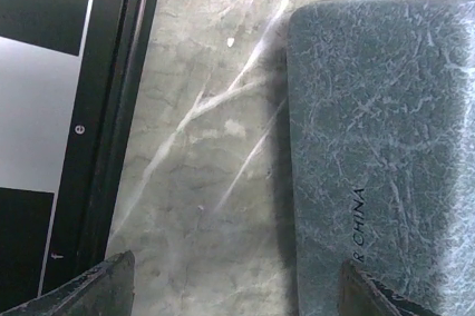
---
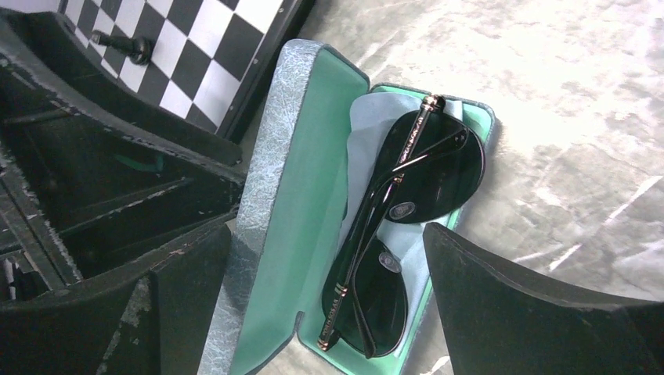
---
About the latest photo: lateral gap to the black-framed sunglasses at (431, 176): right by 5 cm
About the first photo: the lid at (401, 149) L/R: right
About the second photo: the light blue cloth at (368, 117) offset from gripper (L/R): right by 2 cm
